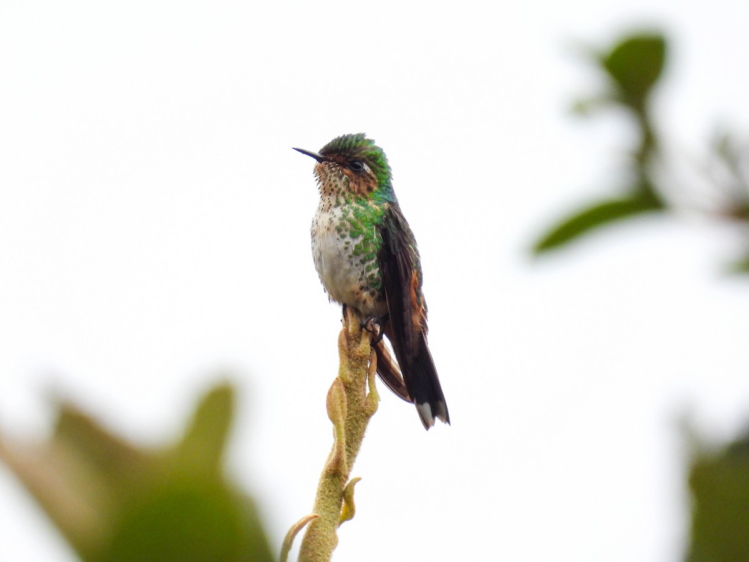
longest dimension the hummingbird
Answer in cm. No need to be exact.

About 9 centimetres.

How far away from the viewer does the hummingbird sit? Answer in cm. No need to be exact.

About 36 centimetres.

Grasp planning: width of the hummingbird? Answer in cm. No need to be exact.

About 3 centimetres.

